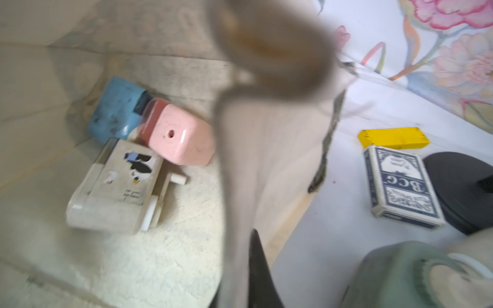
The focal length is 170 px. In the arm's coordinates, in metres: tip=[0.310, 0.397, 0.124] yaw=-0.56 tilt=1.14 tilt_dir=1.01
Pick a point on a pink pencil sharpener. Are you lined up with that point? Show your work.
Pink pencil sharpener: pixel (179, 139)
Going straight down, the gripper lands at: (240, 269)
Offset right in the image ≈ -0.065 m
Offset up in the image ≈ 0.096 m
Image right, in the arm's axes = (cos(yaw), sin(yaw)) = (cos(-0.56), sin(-0.56)) = (0.847, -0.531)
Image up, in the arm's axes = (-sin(yaw), cos(yaw)) = (0.531, 0.847)
Move = offset right × image right + offset up × image up = -0.065 × (0.847, -0.531) + 0.096 × (0.531, 0.847) = (-0.004, 0.116) m
Goal = tip + move = (0.310, 0.397) + (-0.004, 0.116) = (0.306, 0.513) m
Distance to move = √((-0.004)² + 0.116²) = 0.116 m
Lined up (within 0.02 m)? 0.116 ≥ 0.02, so no
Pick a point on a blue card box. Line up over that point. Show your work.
Blue card box: pixel (399, 186)
Going straight down, the gripper lands at: (240, 269)
Offset right in the image ≈ 0.192 m
Offset up in the image ≈ 0.079 m
Image right, in the arm's axes = (cos(yaw), sin(yaw)) = (cos(-0.56), sin(-0.56)) = (0.847, -0.531)
Image up, in the arm's axes = (-sin(yaw), cos(yaw)) = (0.531, 0.847)
Move = offset right × image right + offset up × image up = 0.192 × (0.847, -0.531) + 0.079 × (0.531, 0.847) = (0.205, -0.035) m
Goal = tip + move = (0.310, 0.397) + (0.205, -0.035) = (0.515, 0.362) m
Distance to move = √(0.205² + (-0.035)²) = 0.208 m
Lined up to begin with (within 0.02 m)? 0.208 ≥ 0.02, so no
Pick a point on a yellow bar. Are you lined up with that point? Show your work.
Yellow bar: pixel (392, 137)
Going straight down, the gripper lands at: (240, 269)
Offset right in the image ≈ 0.221 m
Offset up in the image ≈ 0.152 m
Image right, in the arm's axes = (cos(yaw), sin(yaw)) = (cos(-0.56), sin(-0.56)) = (0.847, -0.531)
Image up, in the arm's axes = (-sin(yaw), cos(yaw)) = (0.531, 0.847)
Move = offset right × image right + offset up × image up = 0.221 × (0.847, -0.531) + 0.152 × (0.531, 0.847) = (0.268, 0.011) m
Goal = tip + move = (0.310, 0.397) + (0.268, 0.011) = (0.578, 0.408) m
Distance to move = √(0.268² + 0.011²) = 0.268 m
Lined up (within 0.02 m)? 0.268 ≥ 0.02, so no
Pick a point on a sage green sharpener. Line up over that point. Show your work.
Sage green sharpener: pixel (399, 277)
Going straight down, the gripper lands at: (240, 269)
Offset right in the image ≈ 0.113 m
Offset up in the image ≈ -0.009 m
Image right, in the arm's axes = (cos(yaw), sin(yaw)) = (cos(-0.56), sin(-0.56)) = (0.847, -0.531)
Image up, in the arm's axes = (-sin(yaw), cos(yaw)) = (0.531, 0.847)
Move = offset right × image right + offset up × image up = 0.113 × (0.847, -0.531) + (-0.009) × (0.531, 0.847) = (0.091, -0.068) m
Goal = tip + move = (0.310, 0.397) + (0.091, -0.068) = (0.401, 0.329) m
Distance to move = √(0.091² + (-0.068)²) = 0.114 m
Lined up to begin with (within 0.02 m)? 0.114 ≥ 0.02, so no
